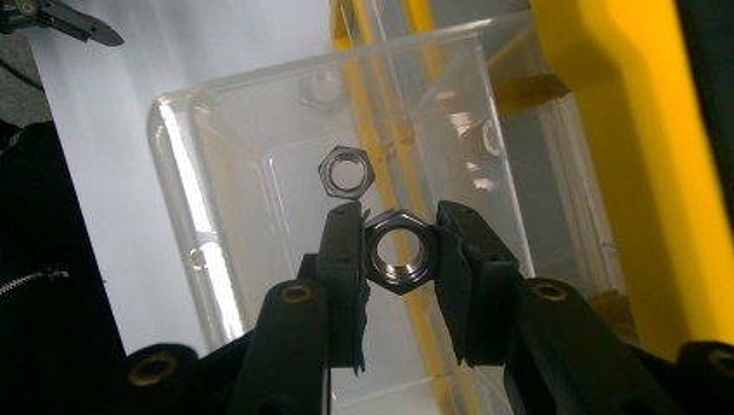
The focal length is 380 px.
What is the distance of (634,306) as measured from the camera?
8.4 centimetres

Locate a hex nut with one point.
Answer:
[399, 249]

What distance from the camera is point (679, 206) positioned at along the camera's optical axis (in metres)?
0.071

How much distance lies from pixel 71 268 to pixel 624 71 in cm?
49.8

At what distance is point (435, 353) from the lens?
37.2 centimetres

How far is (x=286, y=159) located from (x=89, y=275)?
25.3cm

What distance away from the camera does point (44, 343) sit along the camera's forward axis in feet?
1.102

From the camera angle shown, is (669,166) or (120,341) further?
(120,341)

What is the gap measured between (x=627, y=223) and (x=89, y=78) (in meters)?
0.433

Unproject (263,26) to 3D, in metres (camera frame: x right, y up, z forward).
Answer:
(-0.101, 0.179, 0.370)

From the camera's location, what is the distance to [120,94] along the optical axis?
13.90 inches

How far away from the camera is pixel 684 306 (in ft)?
0.237

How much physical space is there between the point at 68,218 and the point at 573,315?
49.6 cm

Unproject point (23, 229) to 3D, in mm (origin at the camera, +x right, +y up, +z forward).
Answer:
(-341, -22, 371)

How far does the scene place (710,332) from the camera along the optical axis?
0.060m

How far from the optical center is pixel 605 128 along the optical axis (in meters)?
0.079

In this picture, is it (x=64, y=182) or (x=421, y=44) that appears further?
(x=64, y=182)

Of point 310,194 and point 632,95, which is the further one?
point 310,194
